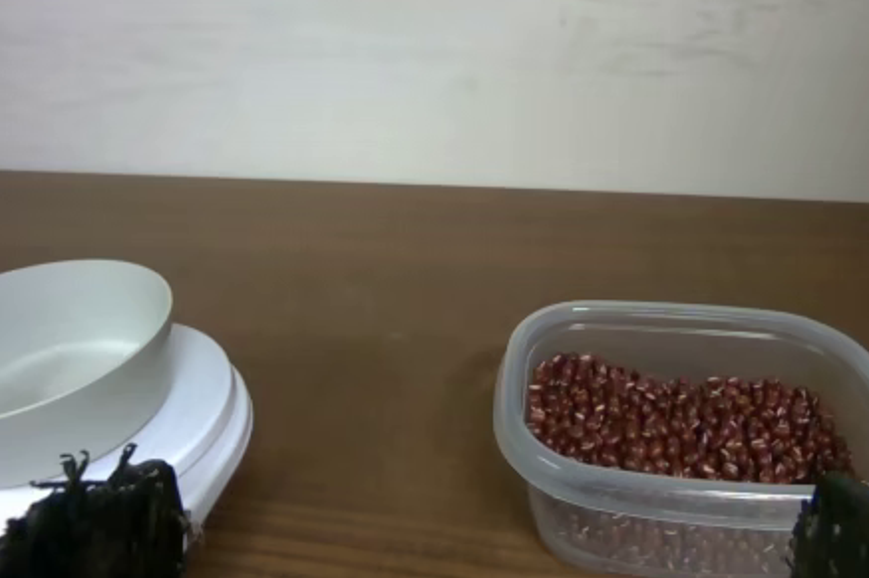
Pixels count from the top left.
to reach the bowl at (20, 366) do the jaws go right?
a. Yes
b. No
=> b
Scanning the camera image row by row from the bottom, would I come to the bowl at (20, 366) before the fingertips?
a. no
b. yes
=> a
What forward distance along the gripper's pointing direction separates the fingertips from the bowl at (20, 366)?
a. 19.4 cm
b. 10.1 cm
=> a
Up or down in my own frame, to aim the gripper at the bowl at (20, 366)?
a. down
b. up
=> a
